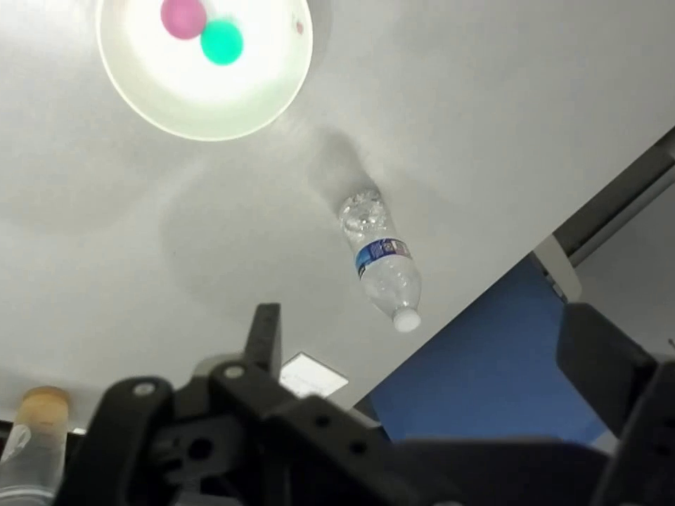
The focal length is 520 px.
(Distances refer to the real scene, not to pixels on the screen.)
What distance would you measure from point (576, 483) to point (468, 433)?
100.9cm

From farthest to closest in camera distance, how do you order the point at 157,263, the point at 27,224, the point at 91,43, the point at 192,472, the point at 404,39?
the point at 157,263 > the point at 27,224 > the point at 404,39 > the point at 91,43 > the point at 192,472

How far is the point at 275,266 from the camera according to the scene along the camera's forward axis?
71.1 centimetres

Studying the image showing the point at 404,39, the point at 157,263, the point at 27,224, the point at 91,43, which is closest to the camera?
the point at 91,43

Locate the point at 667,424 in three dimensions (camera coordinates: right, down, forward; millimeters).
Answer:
(58, 30, 93)

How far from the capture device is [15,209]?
1.876 feet

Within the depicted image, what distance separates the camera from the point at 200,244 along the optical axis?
0.660 meters

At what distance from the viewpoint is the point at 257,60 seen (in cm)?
50.6

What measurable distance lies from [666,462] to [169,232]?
2.020ft

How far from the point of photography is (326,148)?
0.610 m

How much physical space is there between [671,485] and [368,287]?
49.0 cm

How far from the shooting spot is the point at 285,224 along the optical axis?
2.193 ft

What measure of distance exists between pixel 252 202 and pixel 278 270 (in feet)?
0.401

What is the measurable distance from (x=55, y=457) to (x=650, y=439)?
0.786 metres

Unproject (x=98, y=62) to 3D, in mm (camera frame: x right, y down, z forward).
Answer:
(-232, -184, 492)

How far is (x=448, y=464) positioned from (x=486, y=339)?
1.015m

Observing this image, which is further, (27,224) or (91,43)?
(27,224)

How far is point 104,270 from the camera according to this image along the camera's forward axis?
65.4cm

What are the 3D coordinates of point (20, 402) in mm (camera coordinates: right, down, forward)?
(-489, 230, 776)

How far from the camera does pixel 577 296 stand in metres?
1.016

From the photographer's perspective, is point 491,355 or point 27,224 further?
point 491,355

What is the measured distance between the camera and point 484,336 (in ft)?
3.482

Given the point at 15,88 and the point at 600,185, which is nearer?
the point at 15,88
